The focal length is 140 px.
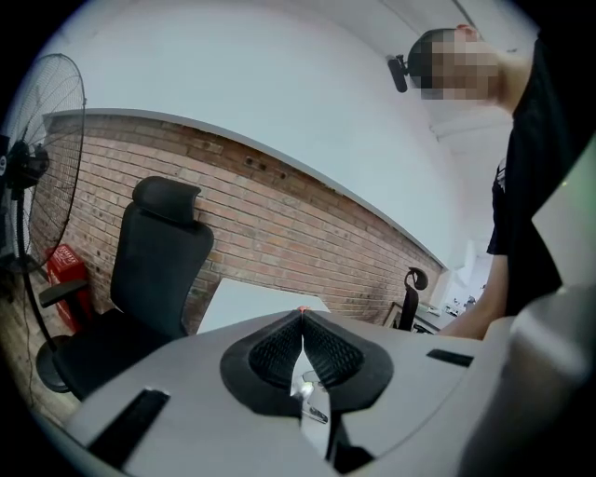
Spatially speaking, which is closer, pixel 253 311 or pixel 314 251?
pixel 253 311

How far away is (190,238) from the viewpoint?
1.658 feet

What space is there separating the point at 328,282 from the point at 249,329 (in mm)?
941

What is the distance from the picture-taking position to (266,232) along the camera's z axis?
0.76 m

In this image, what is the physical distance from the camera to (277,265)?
80.5 centimetres

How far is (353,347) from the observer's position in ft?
0.20

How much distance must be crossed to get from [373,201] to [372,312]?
1.07m

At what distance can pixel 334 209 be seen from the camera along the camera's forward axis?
2.893 feet

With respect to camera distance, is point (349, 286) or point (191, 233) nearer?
point (191, 233)

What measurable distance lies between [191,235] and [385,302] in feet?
5.52

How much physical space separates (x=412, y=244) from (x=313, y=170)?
1.36m

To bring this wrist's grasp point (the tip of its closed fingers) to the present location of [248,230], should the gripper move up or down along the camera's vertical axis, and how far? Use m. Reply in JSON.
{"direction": "up", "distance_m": 0.105}

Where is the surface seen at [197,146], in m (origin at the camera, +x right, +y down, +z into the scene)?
(-0.536, -0.485, 0.551)

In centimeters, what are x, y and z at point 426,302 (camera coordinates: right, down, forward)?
(216.8, 107.5, 183.5)

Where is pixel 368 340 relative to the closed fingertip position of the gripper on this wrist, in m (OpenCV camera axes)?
(0.029, 0.002, -0.046)

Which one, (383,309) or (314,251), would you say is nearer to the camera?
(314,251)

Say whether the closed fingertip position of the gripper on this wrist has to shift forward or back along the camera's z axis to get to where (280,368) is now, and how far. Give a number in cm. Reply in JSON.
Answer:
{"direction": "back", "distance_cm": 3.6}

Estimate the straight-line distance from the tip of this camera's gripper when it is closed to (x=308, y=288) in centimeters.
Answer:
84.1

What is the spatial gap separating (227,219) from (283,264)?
39.8 cm

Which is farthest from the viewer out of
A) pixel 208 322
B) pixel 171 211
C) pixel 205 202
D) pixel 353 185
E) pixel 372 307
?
pixel 372 307

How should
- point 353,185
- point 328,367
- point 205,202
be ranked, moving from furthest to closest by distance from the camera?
point 353,185, point 205,202, point 328,367

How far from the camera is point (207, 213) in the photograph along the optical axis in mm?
632

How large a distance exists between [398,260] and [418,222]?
41.7cm

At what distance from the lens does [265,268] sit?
784 millimetres

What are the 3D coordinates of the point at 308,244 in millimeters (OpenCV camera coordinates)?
(44, 27, 856)

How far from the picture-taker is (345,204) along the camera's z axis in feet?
2.97

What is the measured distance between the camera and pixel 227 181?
64.2 centimetres
